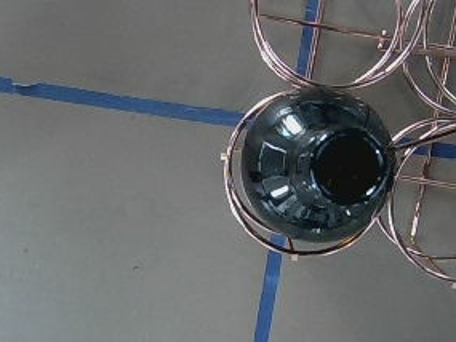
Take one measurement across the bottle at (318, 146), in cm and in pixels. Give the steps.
Real span ≈ 7.0 cm
Opposite edges: (318, 88), (318, 242)
Apparent span = 242 - 88 = 154 px
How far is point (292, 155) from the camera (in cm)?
31.1
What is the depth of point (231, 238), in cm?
50.2
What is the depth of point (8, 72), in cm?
49.0
